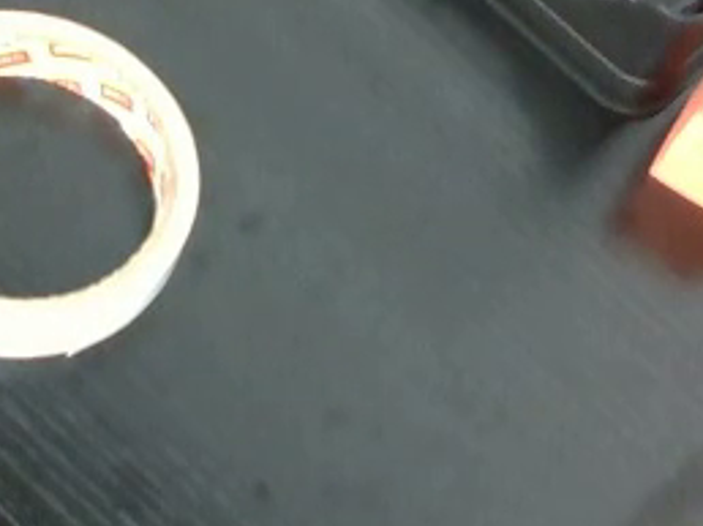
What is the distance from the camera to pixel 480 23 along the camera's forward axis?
1.649 ft

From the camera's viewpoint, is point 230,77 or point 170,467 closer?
point 170,467

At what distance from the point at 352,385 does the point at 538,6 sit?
133 millimetres

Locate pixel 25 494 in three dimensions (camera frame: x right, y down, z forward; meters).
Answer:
(-0.081, 0.058, 0.405)

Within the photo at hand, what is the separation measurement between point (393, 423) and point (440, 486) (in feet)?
0.067

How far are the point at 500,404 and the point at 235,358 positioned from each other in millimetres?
73

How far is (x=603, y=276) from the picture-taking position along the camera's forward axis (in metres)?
0.476

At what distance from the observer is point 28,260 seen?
1.419ft

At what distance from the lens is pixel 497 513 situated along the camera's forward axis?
436 millimetres

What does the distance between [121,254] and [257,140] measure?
5.4 centimetres

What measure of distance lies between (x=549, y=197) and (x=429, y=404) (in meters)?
0.077

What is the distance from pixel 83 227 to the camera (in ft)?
1.448

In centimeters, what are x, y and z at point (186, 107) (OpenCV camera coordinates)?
(-4.6, -4.4, 46.4)

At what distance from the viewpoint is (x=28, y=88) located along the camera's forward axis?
454 mm

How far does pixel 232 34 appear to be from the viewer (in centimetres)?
47.8

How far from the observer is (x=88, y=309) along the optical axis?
1.374ft

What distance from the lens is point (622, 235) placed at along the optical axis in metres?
0.484

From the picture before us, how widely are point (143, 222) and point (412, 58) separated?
0.325 ft

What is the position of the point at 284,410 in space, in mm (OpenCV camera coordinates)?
(-17, 39, 433)
